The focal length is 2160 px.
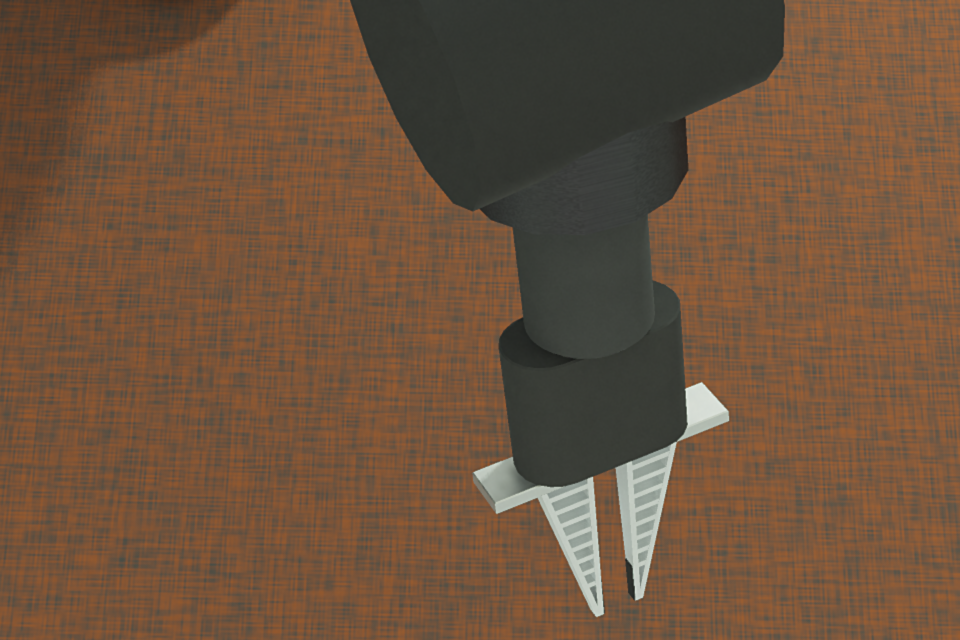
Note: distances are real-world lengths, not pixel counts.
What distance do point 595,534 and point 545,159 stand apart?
22.5cm

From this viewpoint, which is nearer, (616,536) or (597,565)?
(597,565)

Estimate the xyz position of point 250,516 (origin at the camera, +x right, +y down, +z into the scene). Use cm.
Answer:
(-11.1, 9.5, 104.6)

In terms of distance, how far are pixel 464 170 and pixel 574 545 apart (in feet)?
0.739

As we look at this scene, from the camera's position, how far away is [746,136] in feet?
3.737

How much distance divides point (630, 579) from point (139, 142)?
1.242 feet

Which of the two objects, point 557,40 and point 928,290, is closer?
point 557,40

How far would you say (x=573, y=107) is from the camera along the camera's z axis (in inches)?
27.83

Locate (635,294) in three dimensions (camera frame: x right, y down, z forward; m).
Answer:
(0.058, -0.009, 0.804)

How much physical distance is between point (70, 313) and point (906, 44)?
466mm

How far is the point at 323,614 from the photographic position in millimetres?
1026

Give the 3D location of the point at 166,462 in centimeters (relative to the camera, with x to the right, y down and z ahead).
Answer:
(-15.3, 7.0, 105.7)

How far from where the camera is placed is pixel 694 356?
1086mm

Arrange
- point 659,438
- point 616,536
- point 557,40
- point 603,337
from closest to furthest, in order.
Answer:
1. point 557,40
2. point 603,337
3. point 659,438
4. point 616,536

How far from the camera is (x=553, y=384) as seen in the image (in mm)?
820

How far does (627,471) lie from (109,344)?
12.69 inches

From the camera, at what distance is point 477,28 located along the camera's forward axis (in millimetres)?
687

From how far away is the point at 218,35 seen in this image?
3.803 ft

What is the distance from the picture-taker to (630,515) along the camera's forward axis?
89.6 cm

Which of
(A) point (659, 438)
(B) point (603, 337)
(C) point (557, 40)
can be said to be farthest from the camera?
(A) point (659, 438)

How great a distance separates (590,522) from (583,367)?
0.094 m

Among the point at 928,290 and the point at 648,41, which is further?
the point at 928,290

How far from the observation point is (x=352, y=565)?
1036 mm
